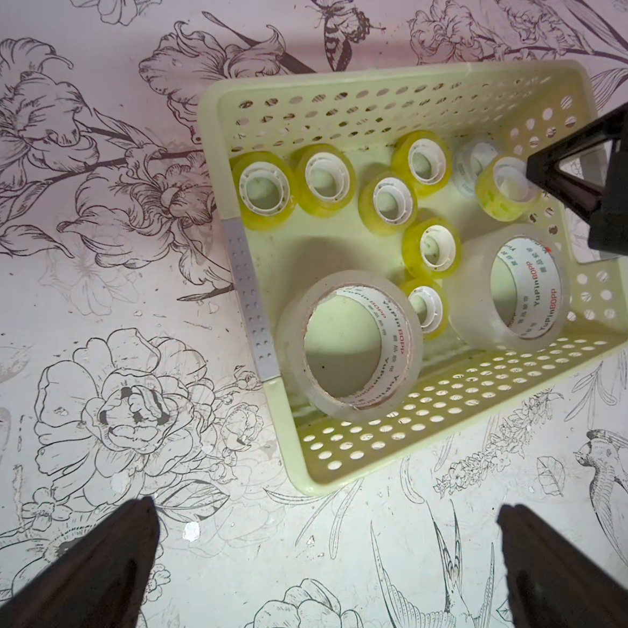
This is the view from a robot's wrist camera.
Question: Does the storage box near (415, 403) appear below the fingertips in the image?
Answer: no

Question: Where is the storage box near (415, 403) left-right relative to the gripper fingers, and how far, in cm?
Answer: 6.4 centimetres to the right

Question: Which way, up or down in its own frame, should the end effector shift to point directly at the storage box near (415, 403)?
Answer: down

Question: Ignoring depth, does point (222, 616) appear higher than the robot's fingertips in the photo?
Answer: no

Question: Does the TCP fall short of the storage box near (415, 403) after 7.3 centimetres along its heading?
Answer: yes

